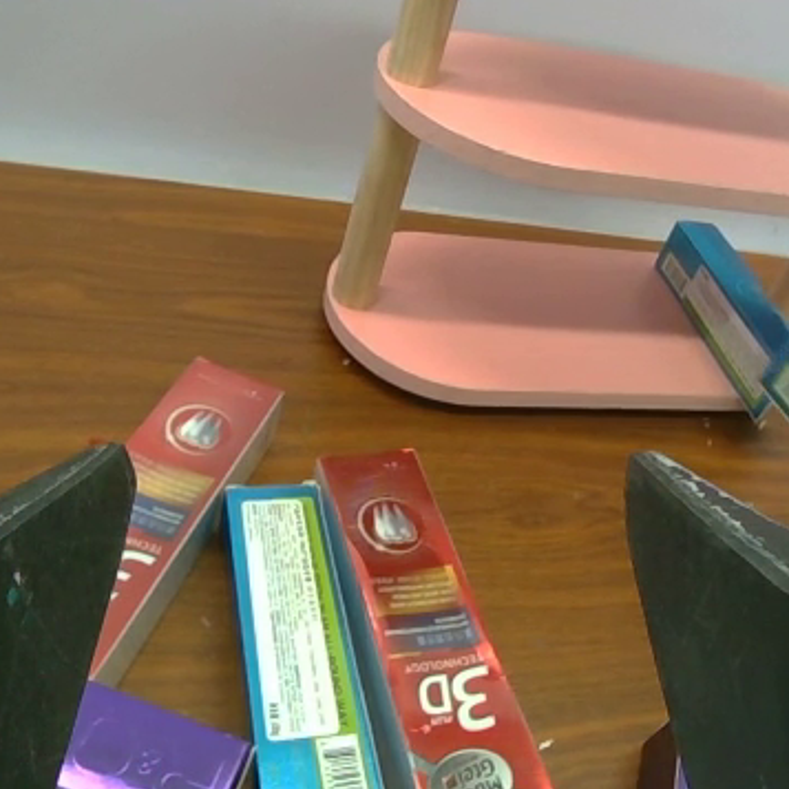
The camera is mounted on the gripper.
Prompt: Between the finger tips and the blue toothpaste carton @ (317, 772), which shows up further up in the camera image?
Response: the finger tips

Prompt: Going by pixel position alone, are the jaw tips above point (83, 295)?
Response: no

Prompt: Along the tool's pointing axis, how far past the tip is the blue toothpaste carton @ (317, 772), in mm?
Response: about 14 mm

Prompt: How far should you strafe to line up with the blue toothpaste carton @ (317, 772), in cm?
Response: left: 3.3 cm

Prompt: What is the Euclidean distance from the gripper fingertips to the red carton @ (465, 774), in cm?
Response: about 25.7 cm

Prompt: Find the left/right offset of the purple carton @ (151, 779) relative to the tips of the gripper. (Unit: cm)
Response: left: 9.0 cm

